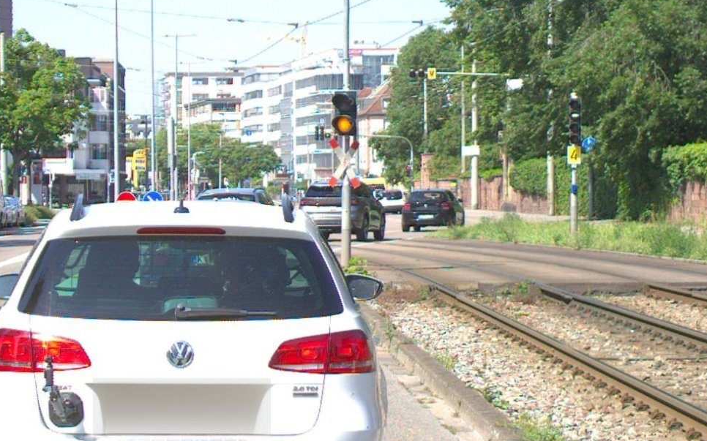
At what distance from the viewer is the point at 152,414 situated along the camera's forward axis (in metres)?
9.59

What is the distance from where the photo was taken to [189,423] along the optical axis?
9.64 m

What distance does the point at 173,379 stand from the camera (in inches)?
386

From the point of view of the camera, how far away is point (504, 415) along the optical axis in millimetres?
15628

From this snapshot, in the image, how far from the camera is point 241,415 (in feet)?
31.6

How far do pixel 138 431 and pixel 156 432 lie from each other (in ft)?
0.22

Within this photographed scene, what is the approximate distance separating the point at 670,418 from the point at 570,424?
104 centimetres

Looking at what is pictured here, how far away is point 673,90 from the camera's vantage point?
79.5m

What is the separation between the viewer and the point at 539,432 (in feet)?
48.5

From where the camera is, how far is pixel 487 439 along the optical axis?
15332 millimetres

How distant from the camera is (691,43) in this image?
7984 cm

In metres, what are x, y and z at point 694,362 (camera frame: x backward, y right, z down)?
(-22.15, 2.99, 1.24)

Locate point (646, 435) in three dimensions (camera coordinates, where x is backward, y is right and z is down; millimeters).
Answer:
(-15702, 1820, 1329)

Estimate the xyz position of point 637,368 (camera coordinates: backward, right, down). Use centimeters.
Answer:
(-2147, 242, 126)
